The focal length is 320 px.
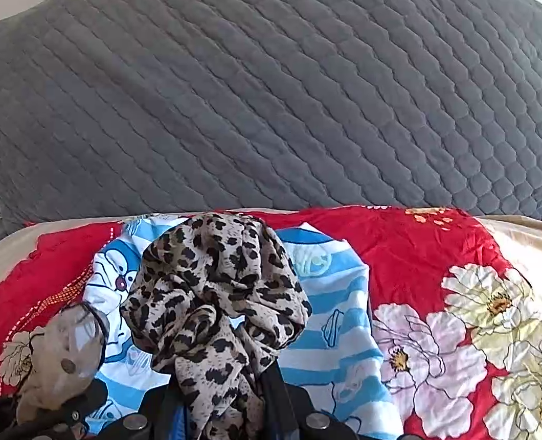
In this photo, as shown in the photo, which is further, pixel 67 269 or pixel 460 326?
pixel 67 269

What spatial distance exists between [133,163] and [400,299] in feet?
1.709

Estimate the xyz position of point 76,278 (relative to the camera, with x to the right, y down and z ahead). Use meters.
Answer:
(-0.280, 0.076, 0.387)

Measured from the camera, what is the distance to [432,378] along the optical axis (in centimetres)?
23.0

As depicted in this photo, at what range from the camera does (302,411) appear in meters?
0.075

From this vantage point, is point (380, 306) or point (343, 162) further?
point (343, 162)

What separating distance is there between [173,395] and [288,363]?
0.209 m

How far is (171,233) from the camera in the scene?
0.386ft

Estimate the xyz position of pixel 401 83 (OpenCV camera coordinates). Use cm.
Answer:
(24.0, -25.6, 50.0)

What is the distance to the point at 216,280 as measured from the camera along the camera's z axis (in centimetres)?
11.0

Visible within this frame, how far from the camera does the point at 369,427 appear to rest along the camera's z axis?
0.151 metres

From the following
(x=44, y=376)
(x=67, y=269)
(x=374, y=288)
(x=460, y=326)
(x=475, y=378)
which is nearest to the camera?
(x=44, y=376)

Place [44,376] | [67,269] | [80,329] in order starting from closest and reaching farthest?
[44,376] → [80,329] → [67,269]

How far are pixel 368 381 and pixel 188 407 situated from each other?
0.506ft

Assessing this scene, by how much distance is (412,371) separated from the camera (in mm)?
240

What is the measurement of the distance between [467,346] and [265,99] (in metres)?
0.474

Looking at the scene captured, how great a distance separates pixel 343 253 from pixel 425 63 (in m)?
0.434

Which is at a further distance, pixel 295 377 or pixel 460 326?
pixel 460 326

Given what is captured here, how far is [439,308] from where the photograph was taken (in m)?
0.298

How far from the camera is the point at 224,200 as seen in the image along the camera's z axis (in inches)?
23.30

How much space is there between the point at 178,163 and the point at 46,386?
499 millimetres

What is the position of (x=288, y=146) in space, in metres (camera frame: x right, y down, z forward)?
(0.033, -0.133, 0.554)

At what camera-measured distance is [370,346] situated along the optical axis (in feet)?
0.732
